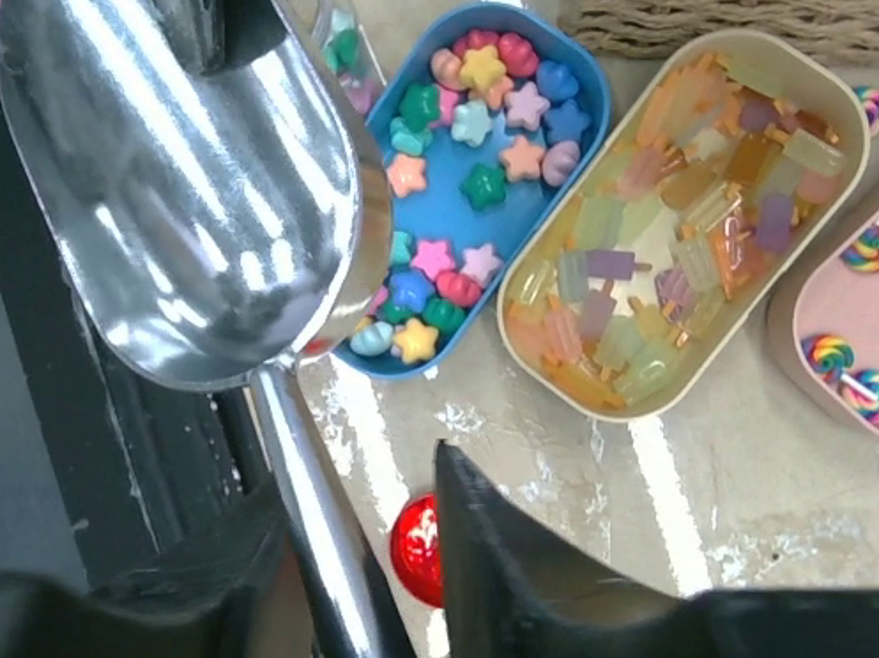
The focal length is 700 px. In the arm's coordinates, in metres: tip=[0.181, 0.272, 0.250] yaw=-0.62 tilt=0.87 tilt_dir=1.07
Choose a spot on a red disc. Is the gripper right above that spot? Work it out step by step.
Red disc: at (414, 540)
Where the gripper would land: (444, 390)
Gap right in the image ~ -0.016 m
Gap up in the image ~ -0.083 m
Image right, in the arm's axes = (cos(yaw), sin(yaw)) = (cos(-0.62), sin(-0.62)) = (0.814, -0.581)
Image up, in the arm's axes = (-sin(yaw), cos(yaw)) = (0.581, 0.814)
Move = gap right * image right + gap up * image up = -0.016 * (0.814, -0.581) + (-0.083) * (0.581, 0.814) = (-0.061, -0.058) m
New position = tip + move = (0.181, 0.272) + (-0.061, -0.058) = (0.120, 0.214) m
Length of the move = sqrt((-0.061)**2 + (-0.058)**2) = 0.084 m
Lined up (within 0.02 m)? 0.084 >= 0.02, so no
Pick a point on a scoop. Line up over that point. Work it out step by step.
Scoop: at (214, 202)
Where the gripper would land: (444, 390)
Gap right in the image ~ -0.027 m
Gap up in the image ~ 0.048 m
Image right, in the arm's axes = (cos(yaw), sin(yaw)) = (cos(-0.62), sin(-0.62)) = (0.814, -0.581)
Image up, in the arm's axes = (-sin(yaw), cos(yaw)) = (0.581, 0.814)
Move = gap right * image right + gap up * image up = -0.027 * (0.814, -0.581) + 0.048 * (0.581, 0.814) = (0.006, 0.055) m
New position = tip + move = (0.181, 0.272) + (0.006, 0.055) = (0.187, 0.327) m
Length of the move = sqrt(0.006**2 + 0.055**2) = 0.055 m
Already lined up (within 0.02 m)? 0.055 >= 0.02, so no
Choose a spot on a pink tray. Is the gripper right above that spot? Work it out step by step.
Pink tray: at (823, 296)
Where the gripper would land: (444, 390)
Gap right in the image ~ 0.193 m
Gap up in the image ~ 0.049 m
Image right, in the arm's axes = (cos(yaw), sin(yaw)) = (cos(-0.62), sin(-0.62)) = (0.814, -0.581)
Image up, in the arm's axes = (-sin(yaw), cos(yaw)) = (0.581, 0.814)
Move = gap right * image right + gap up * image up = 0.193 * (0.814, -0.581) + 0.049 * (0.581, 0.814) = (0.186, -0.072) m
New position = tip + move = (0.181, 0.272) + (0.186, -0.072) = (0.367, 0.200) m
Length of the move = sqrt(0.186**2 + (-0.072)**2) = 0.199 m
Lined up (within 0.02 m)? 0.199 >= 0.02, so no
